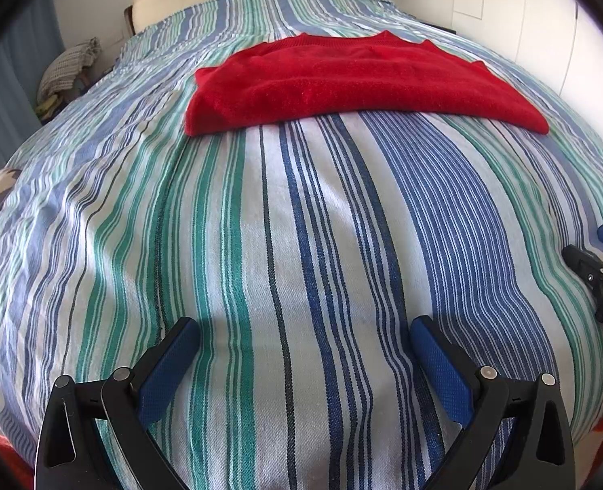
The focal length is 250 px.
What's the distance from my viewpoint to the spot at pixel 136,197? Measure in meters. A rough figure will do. around 0.13 meters
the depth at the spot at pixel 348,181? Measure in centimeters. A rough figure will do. around 12 centimeters
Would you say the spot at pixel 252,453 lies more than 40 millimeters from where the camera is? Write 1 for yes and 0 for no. 1
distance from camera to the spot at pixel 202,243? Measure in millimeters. around 114 millimeters
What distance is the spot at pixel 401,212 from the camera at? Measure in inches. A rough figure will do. around 4 inches
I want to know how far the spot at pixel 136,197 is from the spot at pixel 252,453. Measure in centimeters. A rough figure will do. around 15 centimeters
